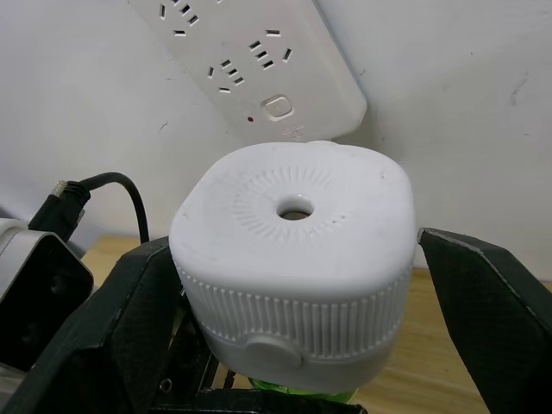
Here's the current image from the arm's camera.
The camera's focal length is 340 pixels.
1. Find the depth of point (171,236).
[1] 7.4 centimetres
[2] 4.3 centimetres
1
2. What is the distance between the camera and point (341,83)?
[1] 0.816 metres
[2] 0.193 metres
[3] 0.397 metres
2
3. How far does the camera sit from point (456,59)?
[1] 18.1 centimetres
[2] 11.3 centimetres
1
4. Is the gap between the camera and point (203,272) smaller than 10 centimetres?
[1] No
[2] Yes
2
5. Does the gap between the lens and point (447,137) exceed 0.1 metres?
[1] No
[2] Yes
2
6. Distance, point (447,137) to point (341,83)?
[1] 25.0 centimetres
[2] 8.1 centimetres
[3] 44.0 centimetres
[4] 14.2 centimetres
2
